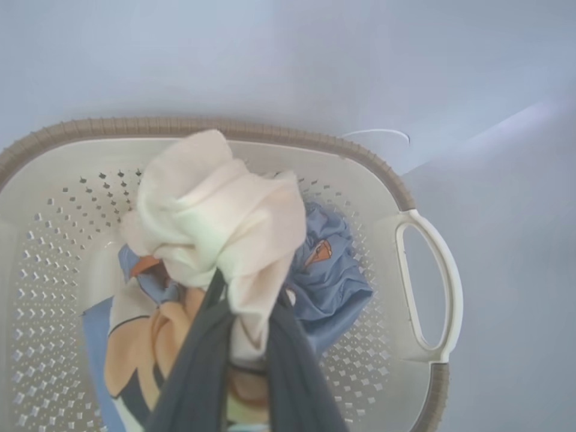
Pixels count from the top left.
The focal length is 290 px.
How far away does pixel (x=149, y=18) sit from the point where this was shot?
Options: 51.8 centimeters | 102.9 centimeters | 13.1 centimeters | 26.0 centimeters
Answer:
13.1 centimeters
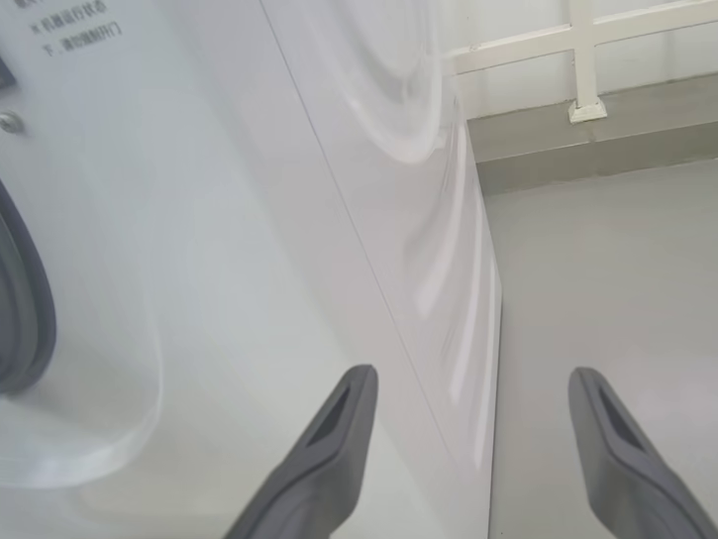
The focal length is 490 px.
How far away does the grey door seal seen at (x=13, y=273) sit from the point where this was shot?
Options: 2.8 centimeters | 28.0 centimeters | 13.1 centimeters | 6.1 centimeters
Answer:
28.0 centimeters
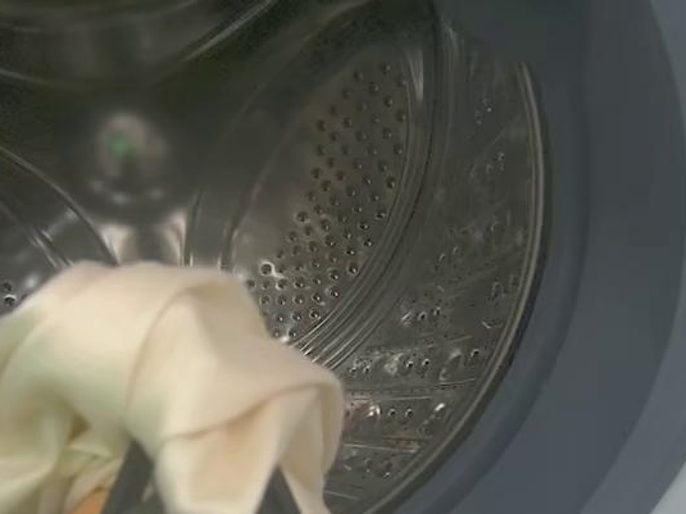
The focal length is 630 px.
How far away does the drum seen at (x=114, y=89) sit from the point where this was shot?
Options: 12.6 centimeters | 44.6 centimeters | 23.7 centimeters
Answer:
44.6 centimeters
